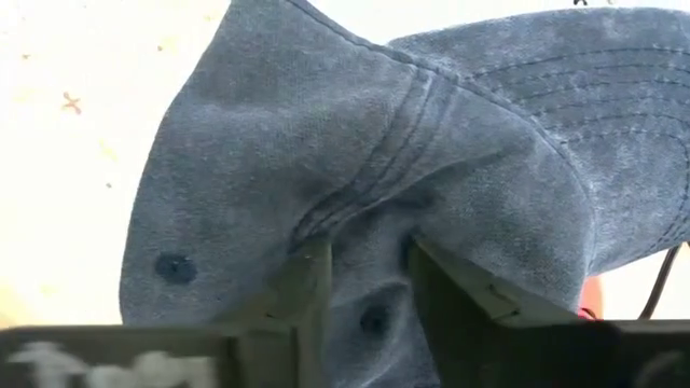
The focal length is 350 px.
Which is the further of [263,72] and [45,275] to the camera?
[45,275]

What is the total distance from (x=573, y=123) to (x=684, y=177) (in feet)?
0.159

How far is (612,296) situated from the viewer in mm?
278

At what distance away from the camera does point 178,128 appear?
0.323 ft

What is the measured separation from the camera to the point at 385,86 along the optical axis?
96 millimetres

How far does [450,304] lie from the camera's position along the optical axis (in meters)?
0.076

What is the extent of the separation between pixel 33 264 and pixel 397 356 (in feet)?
0.869

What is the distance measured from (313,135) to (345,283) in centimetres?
4.5

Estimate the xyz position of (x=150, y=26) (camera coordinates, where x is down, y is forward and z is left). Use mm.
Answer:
(-113, 234, 131)

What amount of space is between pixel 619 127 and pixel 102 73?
0.286 meters

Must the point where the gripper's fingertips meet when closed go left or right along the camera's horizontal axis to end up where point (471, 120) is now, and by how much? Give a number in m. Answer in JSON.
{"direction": "right", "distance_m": 0.026}

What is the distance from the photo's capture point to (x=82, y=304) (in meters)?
0.246

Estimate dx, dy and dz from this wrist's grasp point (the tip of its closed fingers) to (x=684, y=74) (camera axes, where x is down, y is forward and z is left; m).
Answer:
(-0.056, 0.000, -0.097)

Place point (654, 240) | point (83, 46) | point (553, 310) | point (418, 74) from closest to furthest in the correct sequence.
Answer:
point (553, 310)
point (418, 74)
point (654, 240)
point (83, 46)

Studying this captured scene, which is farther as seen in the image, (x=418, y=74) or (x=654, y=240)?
(x=654, y=240)

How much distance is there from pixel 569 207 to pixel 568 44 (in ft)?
0.161

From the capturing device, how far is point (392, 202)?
103 millimetres

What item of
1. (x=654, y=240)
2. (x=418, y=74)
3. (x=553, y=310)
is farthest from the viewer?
(x=654, y=240)

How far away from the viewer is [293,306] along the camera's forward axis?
0.063 metres

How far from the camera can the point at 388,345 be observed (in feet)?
0.356

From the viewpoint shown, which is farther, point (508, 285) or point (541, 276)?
point (541, 276)

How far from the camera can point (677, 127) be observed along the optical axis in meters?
0.111

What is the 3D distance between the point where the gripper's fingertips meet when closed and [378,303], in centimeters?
1.6

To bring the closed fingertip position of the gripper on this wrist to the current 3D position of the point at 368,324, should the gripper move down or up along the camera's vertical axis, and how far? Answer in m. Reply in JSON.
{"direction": "down", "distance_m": 0.023}

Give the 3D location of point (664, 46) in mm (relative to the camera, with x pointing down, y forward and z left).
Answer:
(-45, 107, -100)

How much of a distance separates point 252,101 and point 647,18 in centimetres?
12.4

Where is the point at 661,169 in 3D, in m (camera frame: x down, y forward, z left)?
(-0.008, 0.113, -0.104)
